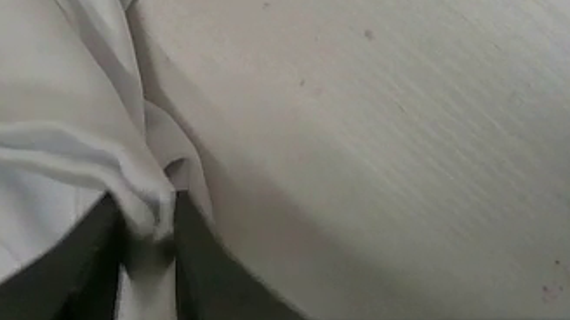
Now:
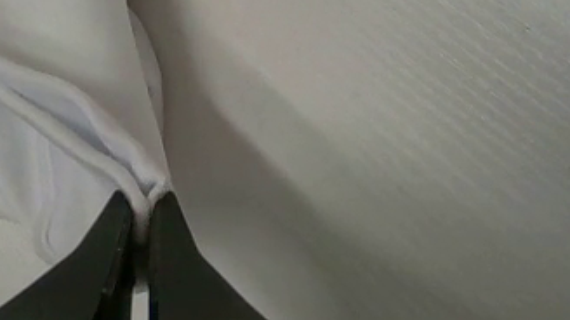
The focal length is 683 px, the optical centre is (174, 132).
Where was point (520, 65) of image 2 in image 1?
[496, 192]
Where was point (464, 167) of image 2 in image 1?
[447, 276]
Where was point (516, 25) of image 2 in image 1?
[494, 158]
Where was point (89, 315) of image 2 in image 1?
on the gripper
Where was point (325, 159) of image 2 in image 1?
[322, 258]
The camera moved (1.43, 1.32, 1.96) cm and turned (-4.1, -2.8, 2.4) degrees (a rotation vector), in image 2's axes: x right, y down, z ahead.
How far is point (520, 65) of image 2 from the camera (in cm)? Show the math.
Same point in image 1: (496, 192)
Lens distortion: small
Corrected for the turn = (496, 192) rotated by (4.1, 2.8, -2.4) degrees = (538, 129)
Parallax in y = 129 - 65 = 64 px
Pixels from centre = 129 - 132 = -3 px
Depth = (focal length * move down - pixels from centre * move ahead) / parallax = (683 * 1.32 - (-3) * 1.96) / 64 = (901.56 - (-5.88)) / 64 = 907.44 / 64 = 14.2 cm
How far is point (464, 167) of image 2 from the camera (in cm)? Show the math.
Same point in image 1: (447, 276)
Lens distortion: small
Corrected for the turn = (447, 276) rotated by (4.1, 2.8, -2.4) degrees = (488, 216)
Parallax in y = 216 - 167 = 49 px
Pixels from centre = 216 - 132 = 84 px
Depth = (focal length * move down - pixels from centre * move ahead) / parallax = (683 * 1.32 - 84 * 1.96) / 49 = (901.56 - 164.64) / 49 = 736.92 / 49 = 15.0 cm
